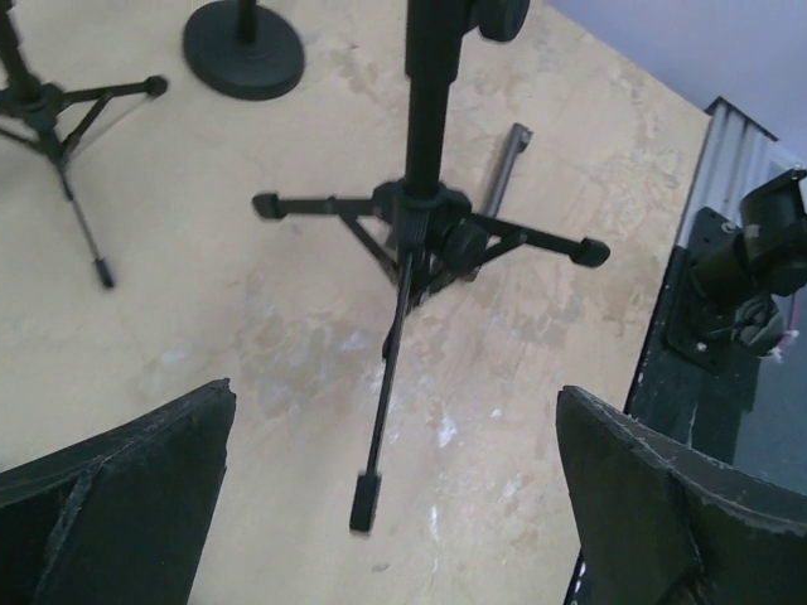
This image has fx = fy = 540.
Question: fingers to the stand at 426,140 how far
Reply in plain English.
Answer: Looks like 100 millimetres.

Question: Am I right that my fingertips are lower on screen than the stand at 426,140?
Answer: Yes.

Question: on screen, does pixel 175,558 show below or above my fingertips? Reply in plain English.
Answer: Pixel 175,558 appears below the fingertips in the photo.

